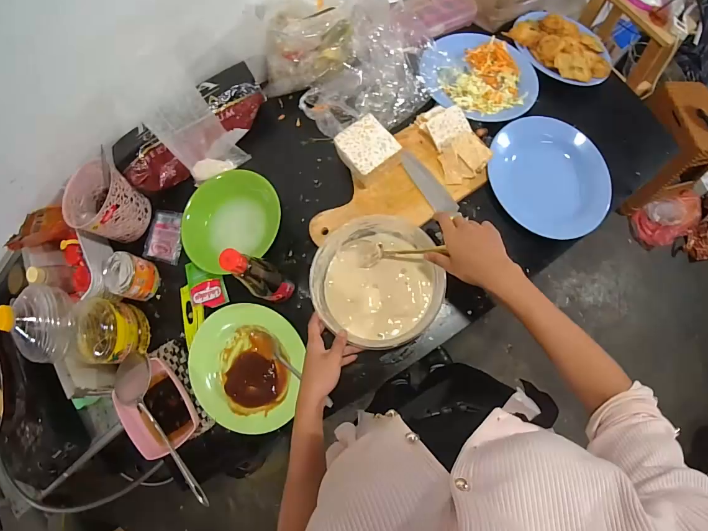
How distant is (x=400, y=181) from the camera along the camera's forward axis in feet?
1.961

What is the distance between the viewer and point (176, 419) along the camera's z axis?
0.540 m

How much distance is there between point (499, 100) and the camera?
0.603 meters

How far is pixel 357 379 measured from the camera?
0.554m

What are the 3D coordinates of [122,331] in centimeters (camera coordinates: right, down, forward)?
(-36.6, 10.4, 51.7)

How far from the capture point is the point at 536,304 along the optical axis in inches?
14.70

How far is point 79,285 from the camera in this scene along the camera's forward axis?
540mm

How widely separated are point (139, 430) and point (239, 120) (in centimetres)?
54.5

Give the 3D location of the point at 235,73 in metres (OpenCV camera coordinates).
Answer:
(-0.224, -0.349, 0.614)

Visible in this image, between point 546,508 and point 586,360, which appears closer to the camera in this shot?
point 546,508

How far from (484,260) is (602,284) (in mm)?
1181

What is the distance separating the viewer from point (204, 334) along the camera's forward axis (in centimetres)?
56.2

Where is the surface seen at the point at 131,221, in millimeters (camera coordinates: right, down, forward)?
(-406, -77, 607)

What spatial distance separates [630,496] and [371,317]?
0.438m

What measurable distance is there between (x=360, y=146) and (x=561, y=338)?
37.8 centimetres

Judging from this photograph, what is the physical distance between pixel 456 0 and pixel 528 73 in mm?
250

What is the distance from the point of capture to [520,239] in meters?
0.571

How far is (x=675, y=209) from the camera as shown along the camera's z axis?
1.173m

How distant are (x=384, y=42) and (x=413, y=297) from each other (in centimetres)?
42.3
